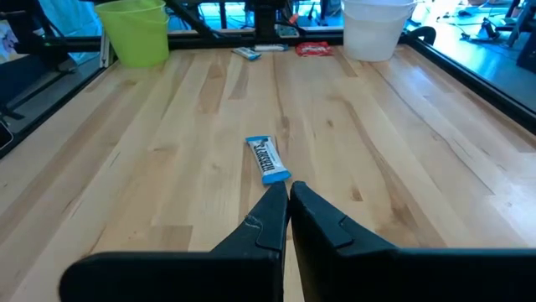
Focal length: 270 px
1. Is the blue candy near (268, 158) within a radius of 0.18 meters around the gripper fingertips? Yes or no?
No.
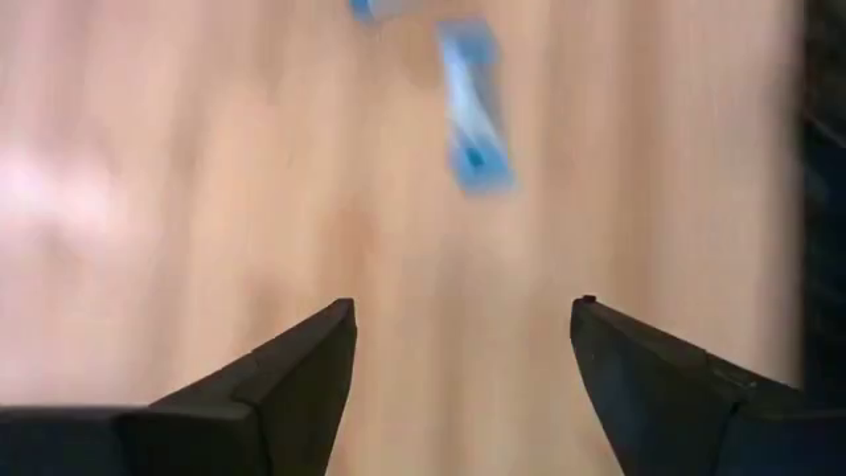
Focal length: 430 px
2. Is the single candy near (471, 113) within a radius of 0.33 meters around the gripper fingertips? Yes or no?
Yes.
